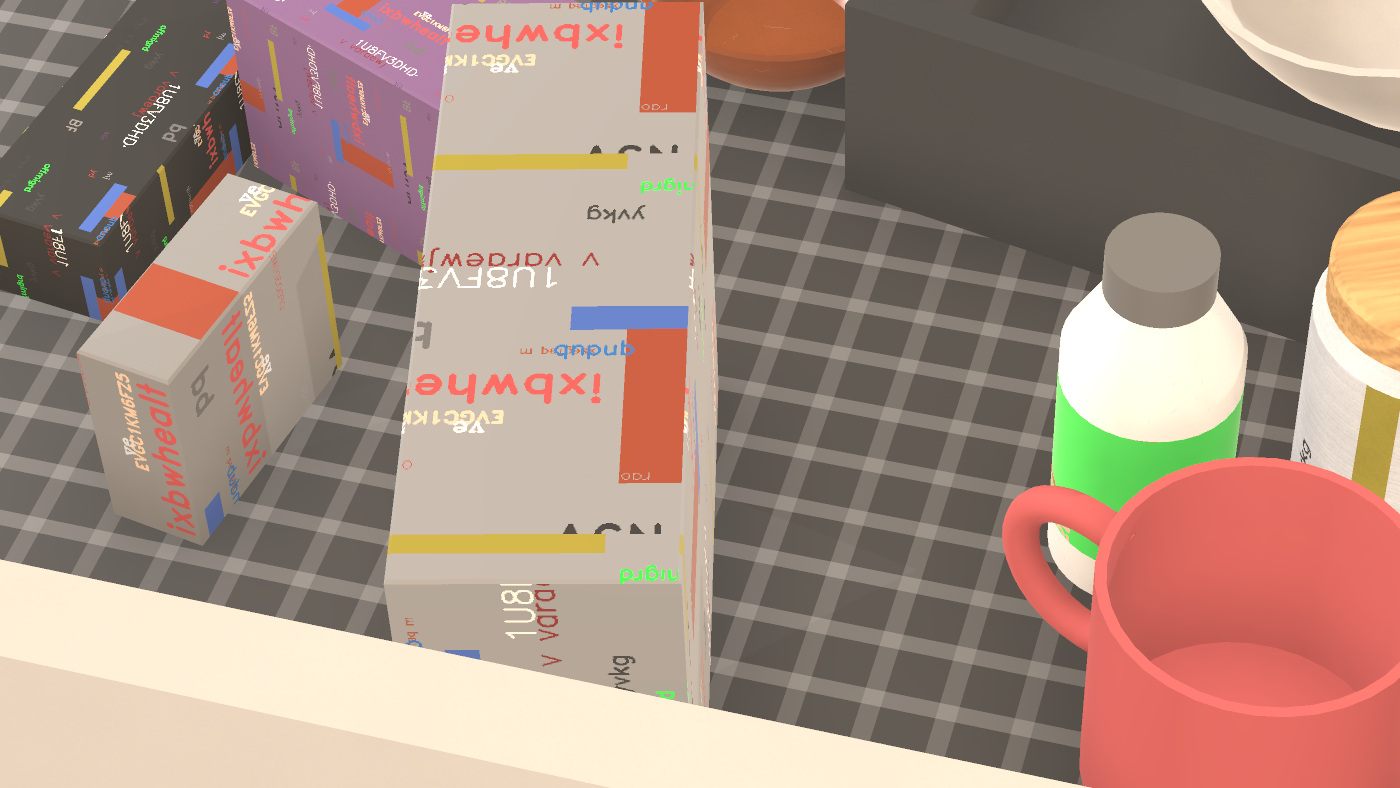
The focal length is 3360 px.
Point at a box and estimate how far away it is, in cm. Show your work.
Position in the image: (212, 358)
Edge pixels: (109, 489), (318, 216)
Apparent size = sqrt((318 - 109)^2 + (489 - 216)^2) = 344 px
Physical size: about 9.8 cm
Depth = focal length * physical size / apparent size = 3360 * 9.8 / 344 = 95.7 cm
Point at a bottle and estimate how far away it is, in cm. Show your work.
Position in the image: (1144, 373)
Edge pixels: (1142, 488), (1164, 213)
Apparent size = sqrt((1164 - 1142)^2 + (488 - 213)^2) = 276 px
Physical size: about 7.5 cm
Depth = focal length * physical size / apparent size = 3360 * 7.5 / 276 = 91.3 cm
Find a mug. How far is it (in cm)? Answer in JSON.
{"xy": [1229, 625], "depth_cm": 91.6}
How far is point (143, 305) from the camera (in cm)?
93.4
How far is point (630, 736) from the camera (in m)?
0.555
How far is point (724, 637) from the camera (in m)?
0.933
